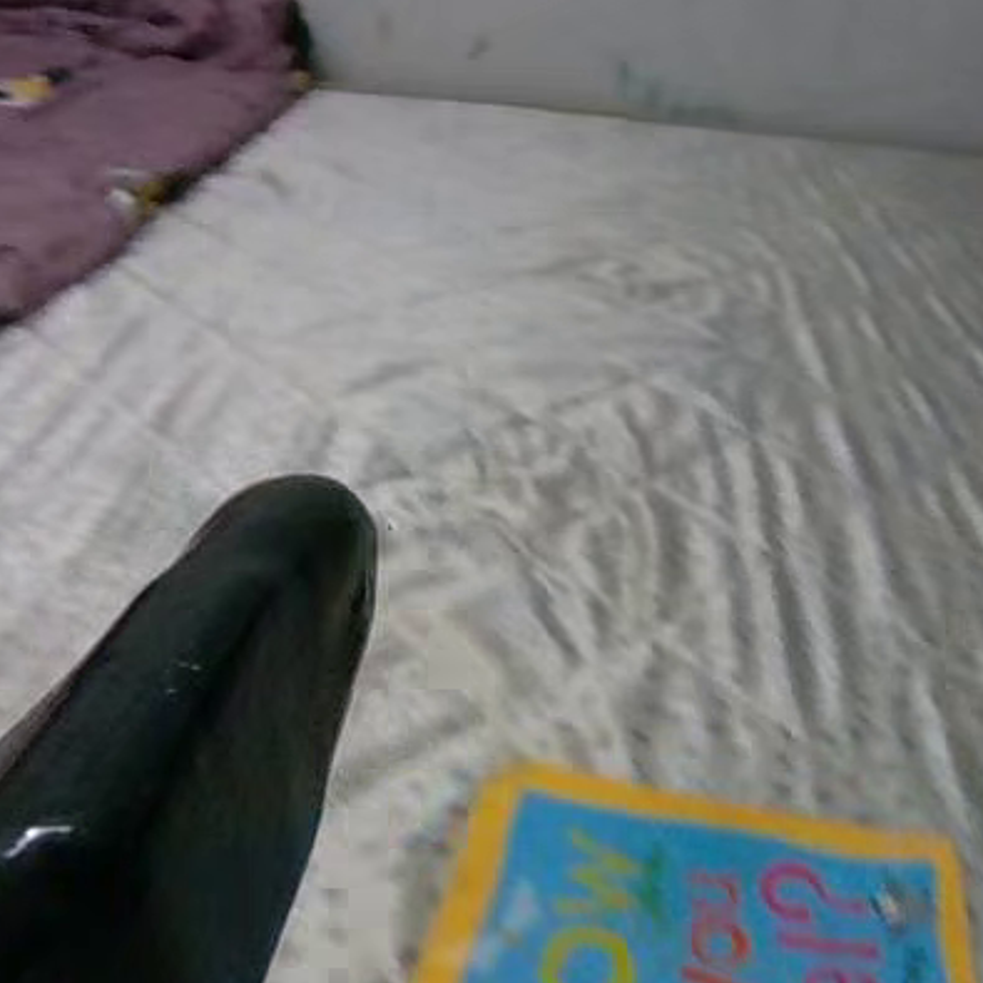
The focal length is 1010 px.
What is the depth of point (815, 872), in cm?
37.6
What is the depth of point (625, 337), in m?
0.755
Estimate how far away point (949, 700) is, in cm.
46.9
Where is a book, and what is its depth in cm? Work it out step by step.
Pixel: (700, 979)
Opposite edges: (431, 927), (966, 927)
Span in the image = 966 - 431 = 535 px
Real span ≈ 18.8 cm
Depth = focal length * real span / span in the image = 1010 * 18.8 / 535 = 35.5 cm
